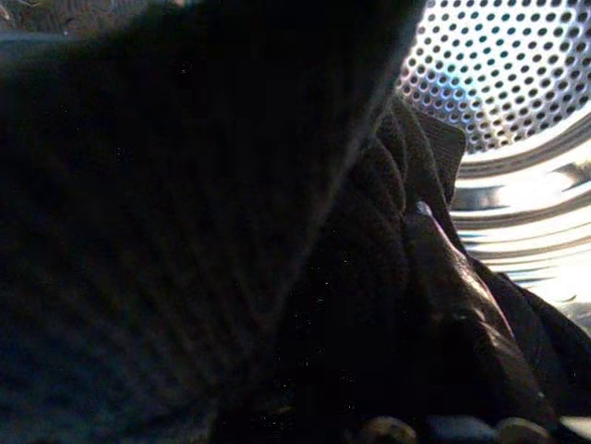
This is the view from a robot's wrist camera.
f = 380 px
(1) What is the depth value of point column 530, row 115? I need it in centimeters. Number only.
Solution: 37.3
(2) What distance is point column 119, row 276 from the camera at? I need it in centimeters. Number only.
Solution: 6.3
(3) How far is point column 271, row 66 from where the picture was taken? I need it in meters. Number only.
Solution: 0.061
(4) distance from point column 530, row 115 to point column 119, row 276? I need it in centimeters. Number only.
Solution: 42.3
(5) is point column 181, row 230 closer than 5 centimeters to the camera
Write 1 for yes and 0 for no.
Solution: 0
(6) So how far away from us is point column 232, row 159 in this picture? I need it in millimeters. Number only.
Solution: 63
